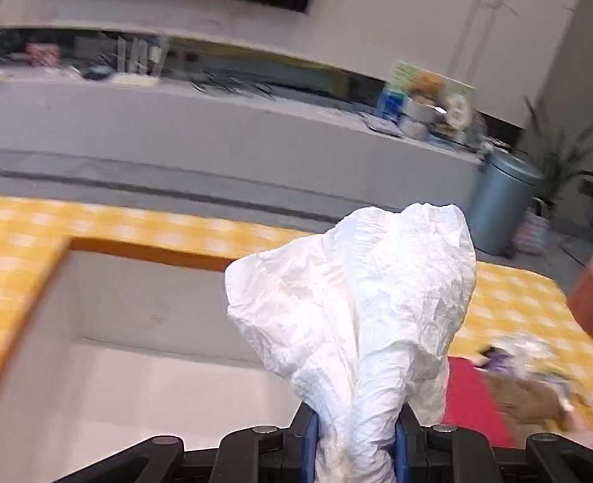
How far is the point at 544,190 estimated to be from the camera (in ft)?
6.628

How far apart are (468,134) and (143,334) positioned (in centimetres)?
191.8

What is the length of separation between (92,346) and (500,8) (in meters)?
2.089

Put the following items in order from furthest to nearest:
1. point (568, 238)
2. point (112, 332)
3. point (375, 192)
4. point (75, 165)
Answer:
point (568, 238) → point (375, 192) → point (75, 165) → point (112, 332)

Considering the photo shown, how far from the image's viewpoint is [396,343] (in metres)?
0.122

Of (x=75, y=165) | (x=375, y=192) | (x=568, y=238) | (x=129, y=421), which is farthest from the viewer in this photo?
(x=568, y=238)

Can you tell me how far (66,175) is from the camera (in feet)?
5.134

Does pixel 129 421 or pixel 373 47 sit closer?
pixel 129 421

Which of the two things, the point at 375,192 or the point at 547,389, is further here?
the point at 375,192

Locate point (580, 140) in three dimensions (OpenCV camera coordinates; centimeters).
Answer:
(147.3, -58.9, 208.1)

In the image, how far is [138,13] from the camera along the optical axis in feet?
5.491

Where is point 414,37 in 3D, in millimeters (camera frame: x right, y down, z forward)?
(478, -897, 1817)

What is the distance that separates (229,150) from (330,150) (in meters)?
0.391

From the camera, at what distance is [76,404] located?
336mm

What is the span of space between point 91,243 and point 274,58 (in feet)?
5.550

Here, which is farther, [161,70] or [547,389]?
[161,70]

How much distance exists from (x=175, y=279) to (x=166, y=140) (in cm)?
146.2

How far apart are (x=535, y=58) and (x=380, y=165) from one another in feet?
3.177

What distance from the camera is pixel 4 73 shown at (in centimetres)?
156.5

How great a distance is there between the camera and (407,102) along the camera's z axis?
1.888m

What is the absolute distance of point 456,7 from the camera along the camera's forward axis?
5.740 ft

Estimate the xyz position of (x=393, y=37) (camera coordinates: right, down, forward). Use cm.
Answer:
(38.6, -88.3, 181.6)

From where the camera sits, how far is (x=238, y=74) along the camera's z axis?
1.879 metres
